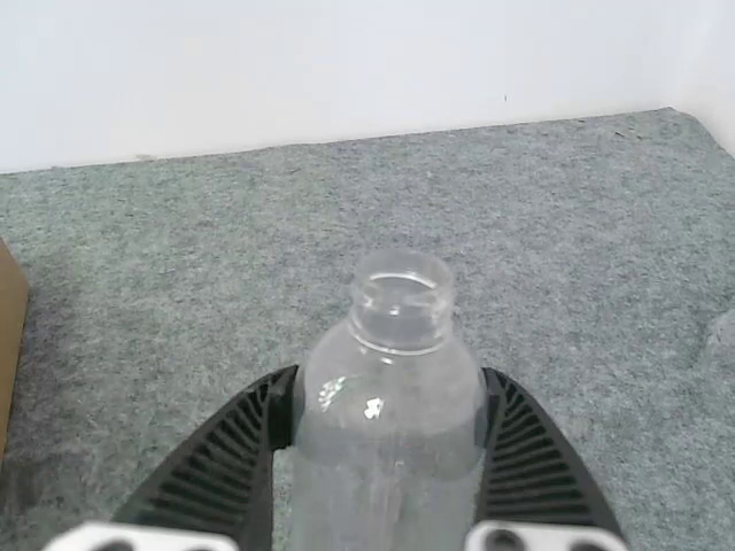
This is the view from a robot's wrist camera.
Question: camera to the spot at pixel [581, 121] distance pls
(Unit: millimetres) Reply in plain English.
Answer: The z-distance from the camera to the spot at pixel [581, 121] is 500 mm.

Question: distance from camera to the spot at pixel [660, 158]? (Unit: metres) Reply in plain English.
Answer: The depth of the spot at pixel [660, 158] is 0.454 m.

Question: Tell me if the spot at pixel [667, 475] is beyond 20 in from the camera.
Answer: No

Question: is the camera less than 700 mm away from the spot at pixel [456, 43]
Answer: Yes

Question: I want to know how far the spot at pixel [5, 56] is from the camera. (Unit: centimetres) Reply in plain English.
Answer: The distance from the camera to the spot at pixel [5, 56] is 36.1 cm.

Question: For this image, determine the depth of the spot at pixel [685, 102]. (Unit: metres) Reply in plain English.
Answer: Along the camera's viewing axis, the spot at pixel [685, 102] is 0.516 m out.

